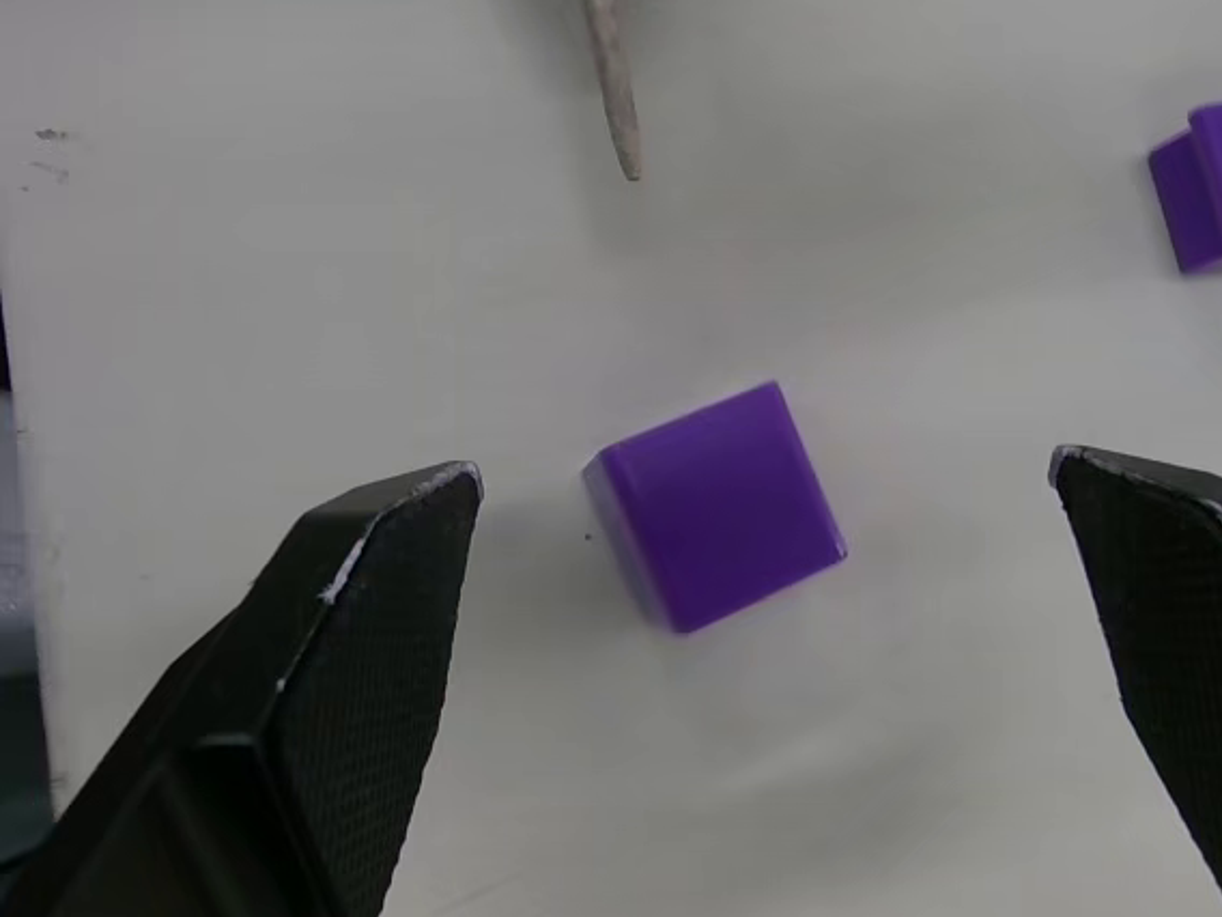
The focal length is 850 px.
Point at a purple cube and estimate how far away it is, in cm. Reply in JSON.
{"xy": [711, 502], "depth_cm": 12.4}
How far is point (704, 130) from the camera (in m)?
0.162
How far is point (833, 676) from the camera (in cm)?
14.5
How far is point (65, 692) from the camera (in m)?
0.122
